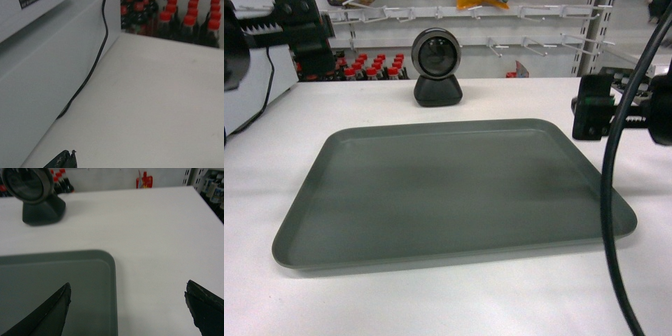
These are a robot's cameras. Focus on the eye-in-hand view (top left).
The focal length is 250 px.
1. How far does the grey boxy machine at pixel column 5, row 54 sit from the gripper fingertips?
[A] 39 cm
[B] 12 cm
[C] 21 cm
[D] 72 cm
[C]
